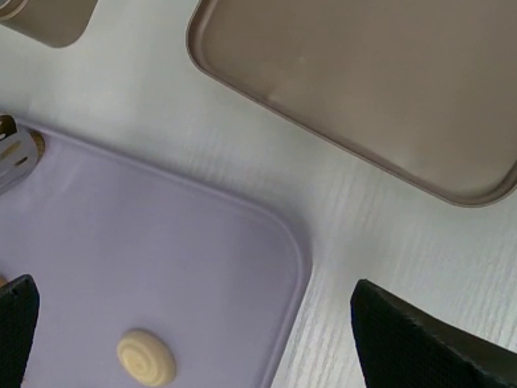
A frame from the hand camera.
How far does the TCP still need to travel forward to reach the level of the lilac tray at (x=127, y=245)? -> 11.0 centimetres
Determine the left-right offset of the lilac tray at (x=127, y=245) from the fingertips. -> left by 4.2 centimetres
